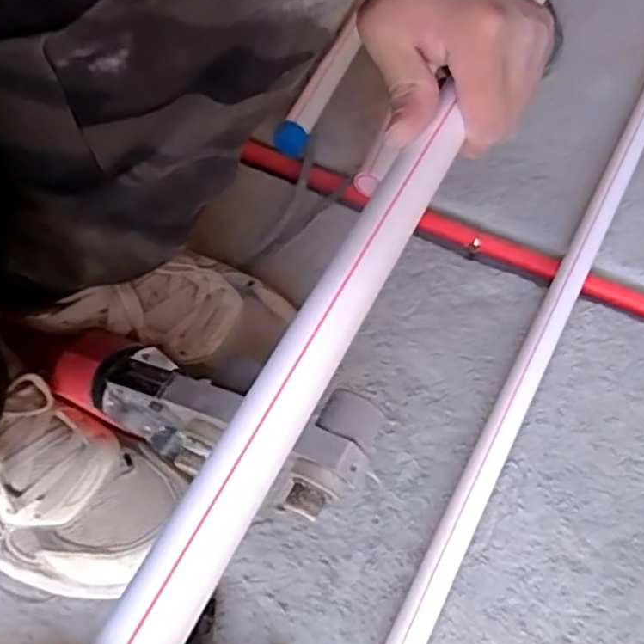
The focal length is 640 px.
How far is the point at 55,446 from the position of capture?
46.0cm

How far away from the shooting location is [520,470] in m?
0.46

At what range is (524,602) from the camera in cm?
41.3

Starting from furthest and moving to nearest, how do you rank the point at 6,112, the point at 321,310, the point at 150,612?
the point at 6,112, the point at 321,310, the point at 150,612

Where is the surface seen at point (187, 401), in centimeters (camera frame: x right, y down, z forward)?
(-7.1, 4.8, 39.7)

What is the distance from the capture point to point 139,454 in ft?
1.55

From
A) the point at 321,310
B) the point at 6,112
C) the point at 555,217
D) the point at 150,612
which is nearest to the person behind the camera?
the point at 150,612

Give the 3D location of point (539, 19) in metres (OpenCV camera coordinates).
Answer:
(0.113, -0.153, 0.319)

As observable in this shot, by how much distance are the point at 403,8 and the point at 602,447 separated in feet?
1.10

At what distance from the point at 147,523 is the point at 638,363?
38.6 cm

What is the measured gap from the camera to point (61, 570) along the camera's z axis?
1.467ft

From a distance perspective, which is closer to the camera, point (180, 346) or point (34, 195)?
point (34, 195)

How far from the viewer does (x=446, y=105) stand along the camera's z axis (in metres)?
0.33

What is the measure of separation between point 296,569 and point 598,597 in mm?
216

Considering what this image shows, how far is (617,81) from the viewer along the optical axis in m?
0.65

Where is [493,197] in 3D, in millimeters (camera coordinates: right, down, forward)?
(168, -118, 599)

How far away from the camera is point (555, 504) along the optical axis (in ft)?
1.45

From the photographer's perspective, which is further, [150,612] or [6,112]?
[6,112]

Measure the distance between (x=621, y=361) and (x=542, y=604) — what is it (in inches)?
8.22

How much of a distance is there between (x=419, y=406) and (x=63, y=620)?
285 millimetres

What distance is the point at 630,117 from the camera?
0.59 m

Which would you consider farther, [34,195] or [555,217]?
[555,217]

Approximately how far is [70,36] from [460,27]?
163mm
